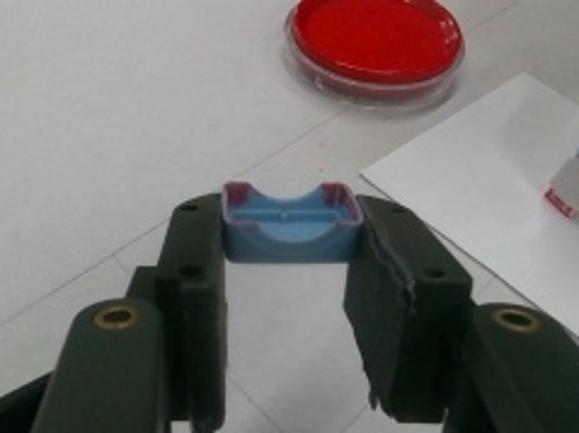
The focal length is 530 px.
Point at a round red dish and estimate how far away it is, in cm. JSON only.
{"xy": [379, 42], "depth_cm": 22.7}
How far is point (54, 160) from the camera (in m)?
0.195
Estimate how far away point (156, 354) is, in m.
0.068
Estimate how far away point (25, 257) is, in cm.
17.0
